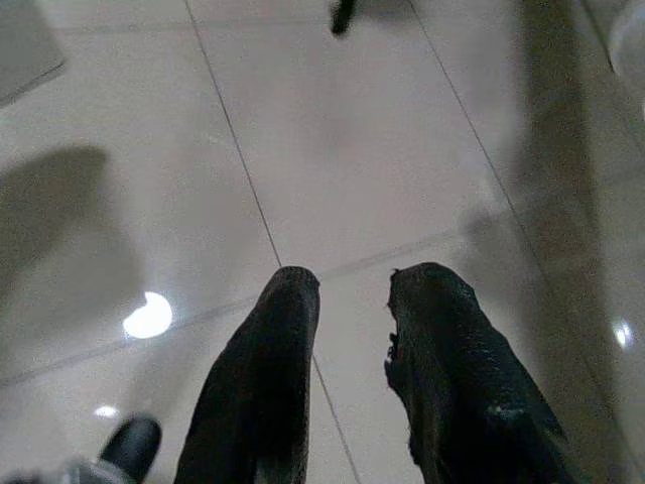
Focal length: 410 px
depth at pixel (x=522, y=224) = 34.9in
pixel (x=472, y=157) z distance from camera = 35.3in
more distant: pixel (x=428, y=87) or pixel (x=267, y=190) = pixel (x=428, y=87)
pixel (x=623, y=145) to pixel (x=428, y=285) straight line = 48.2in
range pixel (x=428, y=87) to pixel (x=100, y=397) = 34.4in
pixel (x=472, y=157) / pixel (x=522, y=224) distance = 7.2in
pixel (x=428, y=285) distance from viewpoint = 3.2in
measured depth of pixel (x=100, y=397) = 23.7in
